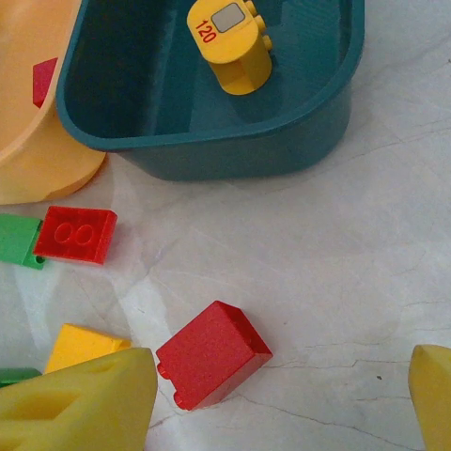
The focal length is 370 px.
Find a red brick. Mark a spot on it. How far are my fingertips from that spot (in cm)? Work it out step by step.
Where the fingertips would meet: at (281, 366), depth ≈ 9.3 cm
Red brick: at (212, 354), depth ≈ 16.4 cm
Ahead = object depth - fingertip depth = 16.4 - 9.3 = 7.1 cm
Right of the fingertips ≈ -2.9 cm
Down from the fingertips ≈ 2.2 cm
Straight-line distance = sqrt(ahead^2 + right^2 + down^2) = sqrt(7.1^2 + (-2.9)^2 + 2.2^2) = 8.0 cm
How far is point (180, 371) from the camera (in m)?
0.164
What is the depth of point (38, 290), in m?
0.240
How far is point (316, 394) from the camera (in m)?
0.176
